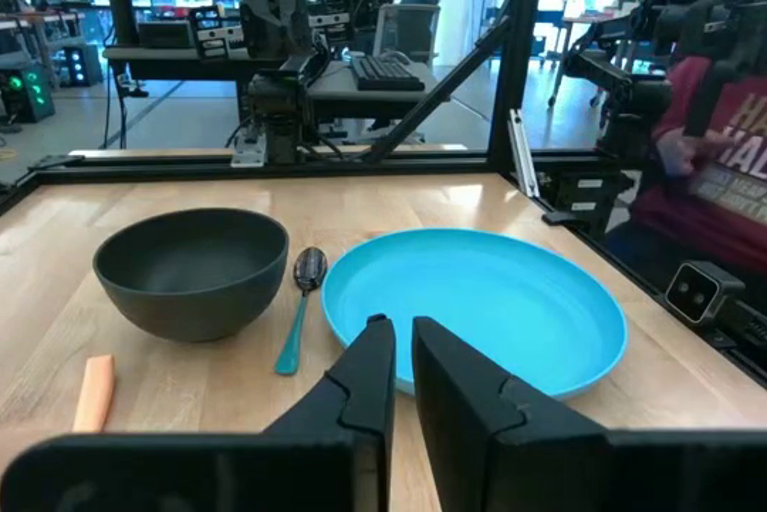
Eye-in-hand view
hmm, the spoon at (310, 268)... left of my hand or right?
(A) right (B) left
B
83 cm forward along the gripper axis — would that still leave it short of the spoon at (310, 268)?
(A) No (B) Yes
A
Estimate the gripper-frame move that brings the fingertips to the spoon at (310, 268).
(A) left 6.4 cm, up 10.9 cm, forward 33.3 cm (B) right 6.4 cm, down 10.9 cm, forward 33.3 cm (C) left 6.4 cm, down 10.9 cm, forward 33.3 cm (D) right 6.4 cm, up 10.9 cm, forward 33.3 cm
C
